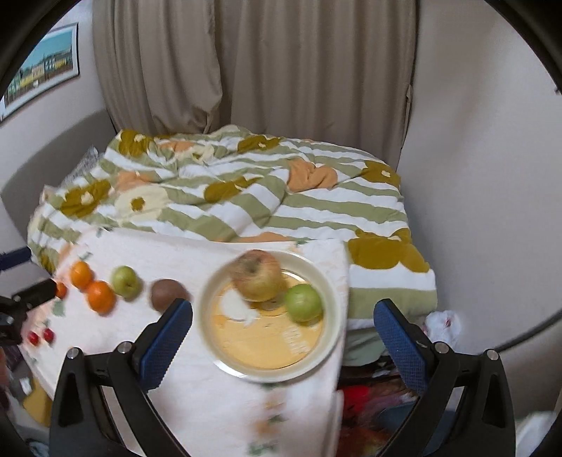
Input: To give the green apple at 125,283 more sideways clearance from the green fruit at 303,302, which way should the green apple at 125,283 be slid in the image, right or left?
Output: Left.
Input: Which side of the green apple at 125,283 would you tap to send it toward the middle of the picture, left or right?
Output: Left.
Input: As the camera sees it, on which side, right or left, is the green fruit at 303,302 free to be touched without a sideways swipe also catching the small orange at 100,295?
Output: Right.
